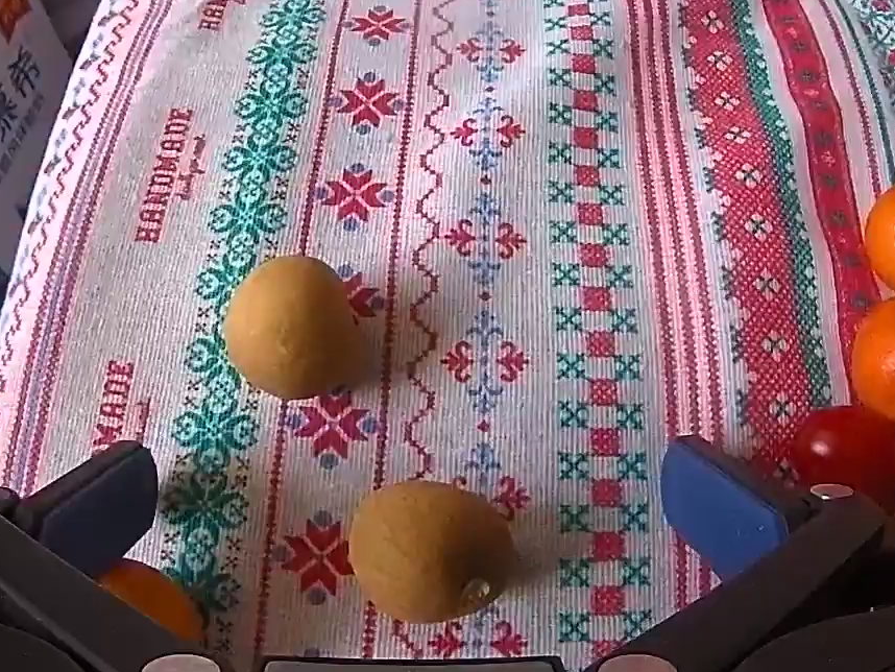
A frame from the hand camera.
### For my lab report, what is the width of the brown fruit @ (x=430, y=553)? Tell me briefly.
Just about 1.1 in.

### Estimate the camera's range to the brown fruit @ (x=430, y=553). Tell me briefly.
Around 4.8 in.

